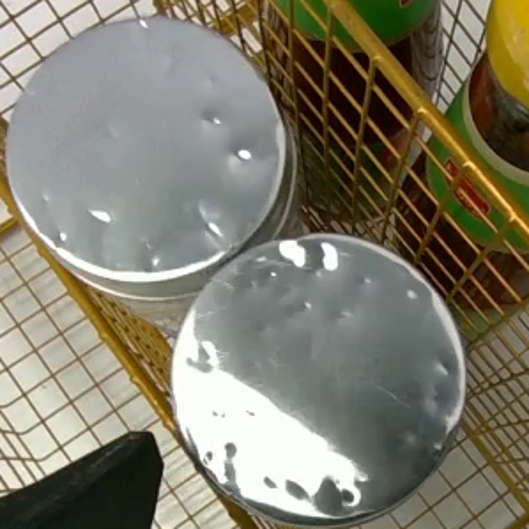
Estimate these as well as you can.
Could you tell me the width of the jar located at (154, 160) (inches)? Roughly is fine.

approximately 2 inches

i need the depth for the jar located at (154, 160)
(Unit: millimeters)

approximately 138 millimeters

